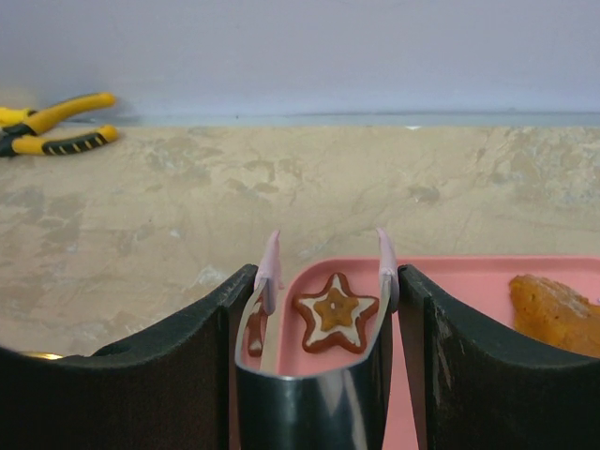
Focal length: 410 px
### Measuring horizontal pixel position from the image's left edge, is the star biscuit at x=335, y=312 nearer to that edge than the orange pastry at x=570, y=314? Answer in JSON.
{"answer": "yes"}

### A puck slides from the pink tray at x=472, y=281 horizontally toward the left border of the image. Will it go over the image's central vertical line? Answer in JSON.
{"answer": "yes"}

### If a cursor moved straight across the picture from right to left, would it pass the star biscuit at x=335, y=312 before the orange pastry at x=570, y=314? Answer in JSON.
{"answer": "no"}

